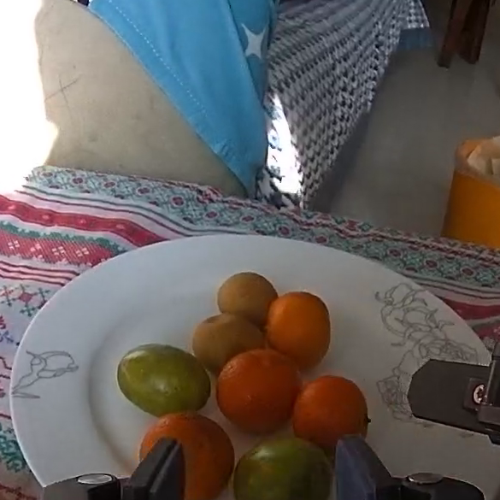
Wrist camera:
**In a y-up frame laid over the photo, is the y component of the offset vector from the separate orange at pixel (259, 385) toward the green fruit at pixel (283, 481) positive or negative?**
negative

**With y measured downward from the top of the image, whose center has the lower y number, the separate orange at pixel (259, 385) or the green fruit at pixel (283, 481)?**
the separate orange

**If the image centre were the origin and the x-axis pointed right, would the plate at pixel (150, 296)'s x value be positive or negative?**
negative

